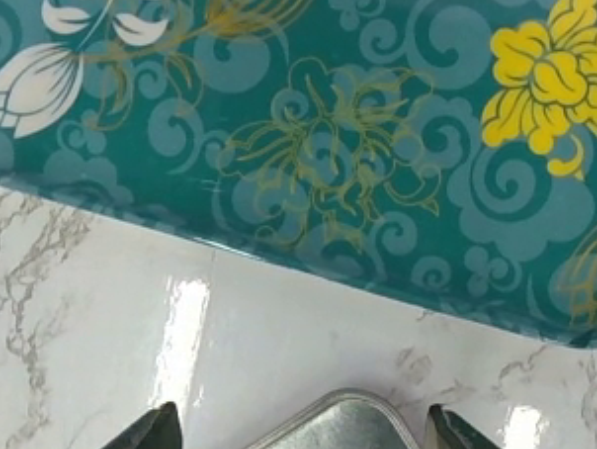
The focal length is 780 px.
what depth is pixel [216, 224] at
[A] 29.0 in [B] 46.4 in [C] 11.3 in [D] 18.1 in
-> [C] 11.3 in
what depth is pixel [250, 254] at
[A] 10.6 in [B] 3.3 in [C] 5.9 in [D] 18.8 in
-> [A] 10.6 in
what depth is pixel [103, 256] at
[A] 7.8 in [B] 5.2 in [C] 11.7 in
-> [C] 11.7 in
